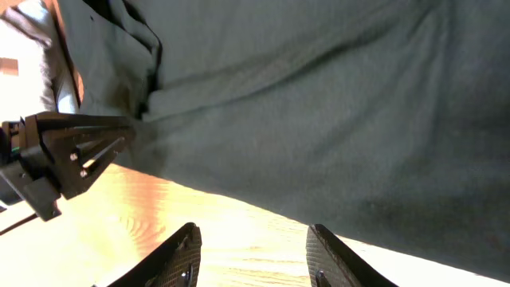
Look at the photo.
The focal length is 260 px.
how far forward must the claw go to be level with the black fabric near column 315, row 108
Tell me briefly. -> 8.9 cm or so.
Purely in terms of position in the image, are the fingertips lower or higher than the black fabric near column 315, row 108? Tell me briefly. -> In the image, the fingertips appear lower than the black fabric near column 315, row 108.
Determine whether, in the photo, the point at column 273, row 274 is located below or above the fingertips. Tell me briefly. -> The point at column 273, row 274 appears below the fingertips in the photo.
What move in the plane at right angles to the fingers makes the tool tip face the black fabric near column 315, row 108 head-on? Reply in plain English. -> 4.0 cm to the right and 2.2 cm up in the gripper's own frame.
